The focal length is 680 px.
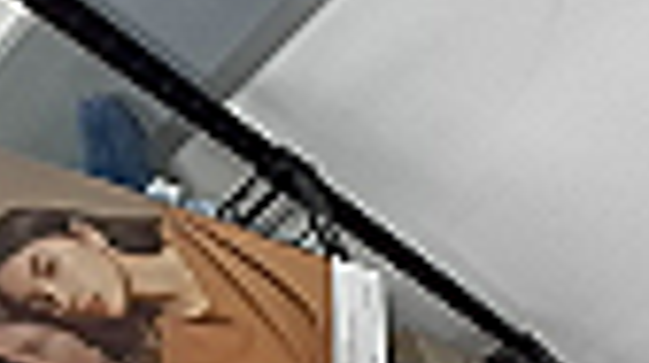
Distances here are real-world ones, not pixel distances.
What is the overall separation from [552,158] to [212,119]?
40.2 cm

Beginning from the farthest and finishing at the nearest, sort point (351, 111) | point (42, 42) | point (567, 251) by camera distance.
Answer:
1. point (567, 251)
2. point (351, 111)
3. point (42, 42)

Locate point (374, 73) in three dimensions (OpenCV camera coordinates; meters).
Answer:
(0.044, -0.092, 0.597)

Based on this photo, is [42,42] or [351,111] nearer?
[42,42]

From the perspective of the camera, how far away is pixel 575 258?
0.846m

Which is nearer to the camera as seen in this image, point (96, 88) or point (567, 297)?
point (96, 88)

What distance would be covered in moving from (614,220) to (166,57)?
0.587 meters

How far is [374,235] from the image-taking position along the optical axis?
0.606 metres

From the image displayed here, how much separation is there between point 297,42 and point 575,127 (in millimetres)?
329

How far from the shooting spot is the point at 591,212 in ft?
2.618

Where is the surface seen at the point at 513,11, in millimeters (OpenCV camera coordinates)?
(165, -146, 603)

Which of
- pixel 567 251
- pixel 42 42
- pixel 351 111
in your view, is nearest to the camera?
pixel 42 42

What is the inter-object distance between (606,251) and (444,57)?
0.406 metres

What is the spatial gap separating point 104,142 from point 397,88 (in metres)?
0.264

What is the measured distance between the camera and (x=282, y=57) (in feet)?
1.827

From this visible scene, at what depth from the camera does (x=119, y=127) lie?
1.598 ft

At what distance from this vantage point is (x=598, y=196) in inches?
30.95

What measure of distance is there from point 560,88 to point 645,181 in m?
0.208

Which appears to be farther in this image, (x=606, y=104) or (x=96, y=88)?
(x=606, y=104)

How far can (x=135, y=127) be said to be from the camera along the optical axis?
501mm

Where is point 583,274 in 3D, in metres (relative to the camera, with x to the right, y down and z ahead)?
(0.338, 0.122, 0.869)

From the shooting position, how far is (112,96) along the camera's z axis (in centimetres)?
49.7

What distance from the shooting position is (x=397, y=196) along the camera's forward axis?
0.694 meters
